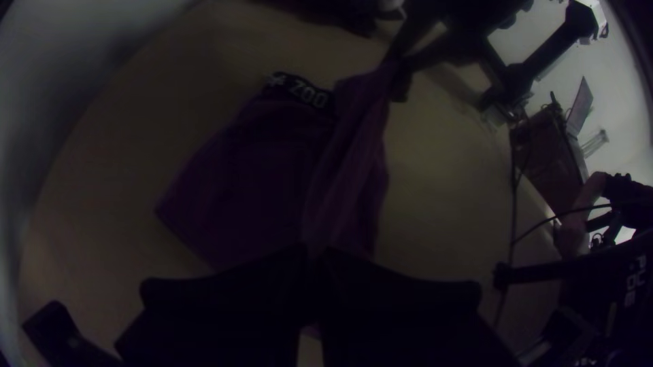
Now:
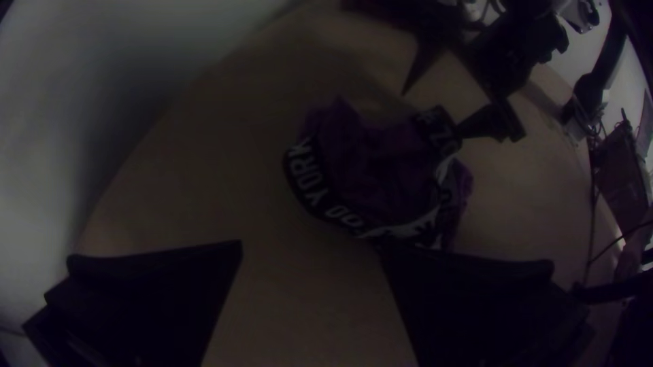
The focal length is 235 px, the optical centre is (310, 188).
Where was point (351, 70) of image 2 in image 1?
[247, 71]
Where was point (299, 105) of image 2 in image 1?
[192, 116]
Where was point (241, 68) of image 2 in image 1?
[138, 77]
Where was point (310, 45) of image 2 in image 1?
[208, 45]
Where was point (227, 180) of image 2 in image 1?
[130, 206]
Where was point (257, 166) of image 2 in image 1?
[155, 189]
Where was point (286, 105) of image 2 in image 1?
[179, 118]
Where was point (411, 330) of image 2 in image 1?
on the gripper
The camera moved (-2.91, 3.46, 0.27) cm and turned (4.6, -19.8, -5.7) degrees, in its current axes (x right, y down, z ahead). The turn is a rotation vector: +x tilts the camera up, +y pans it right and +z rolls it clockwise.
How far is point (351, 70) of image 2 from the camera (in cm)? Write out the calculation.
In image 1: (247, 71)
Lens distortion: too large to triangulate
Estimated depth ≈ 33.3 cm
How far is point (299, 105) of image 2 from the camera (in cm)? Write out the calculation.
In image 1: (192, 116)
Lens distortion: too large to triangulate
Estimated depth ≈ 31.4 cm
